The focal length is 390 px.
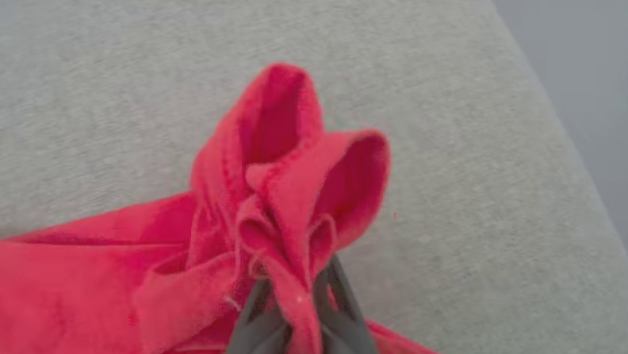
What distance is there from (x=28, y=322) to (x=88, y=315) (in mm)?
25

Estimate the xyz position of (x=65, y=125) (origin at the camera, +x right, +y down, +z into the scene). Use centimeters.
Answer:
(-13.5, -2.8, 20.8)

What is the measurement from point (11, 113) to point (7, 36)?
58 mm

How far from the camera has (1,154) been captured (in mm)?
202

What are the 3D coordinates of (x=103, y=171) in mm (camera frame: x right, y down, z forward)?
(-109, -3, 199)

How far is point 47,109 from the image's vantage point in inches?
8.31

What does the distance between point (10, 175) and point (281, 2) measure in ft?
0.586

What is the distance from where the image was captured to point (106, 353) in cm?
15.5

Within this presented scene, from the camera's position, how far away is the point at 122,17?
23.5 centimetres

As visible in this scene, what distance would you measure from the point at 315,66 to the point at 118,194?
0.411 ft

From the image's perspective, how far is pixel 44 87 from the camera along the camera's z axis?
0.709 feet

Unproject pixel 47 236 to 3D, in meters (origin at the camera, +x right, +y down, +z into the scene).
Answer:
(-0.129, 0.029, 0.182)

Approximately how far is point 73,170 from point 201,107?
7.4cm

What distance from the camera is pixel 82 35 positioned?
23.0 cm

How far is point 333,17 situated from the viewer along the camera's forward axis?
0.234 metres

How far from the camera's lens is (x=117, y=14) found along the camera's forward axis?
23.6 centimetres

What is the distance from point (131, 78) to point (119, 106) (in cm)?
1.9

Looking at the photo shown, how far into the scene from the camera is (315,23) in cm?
23.3
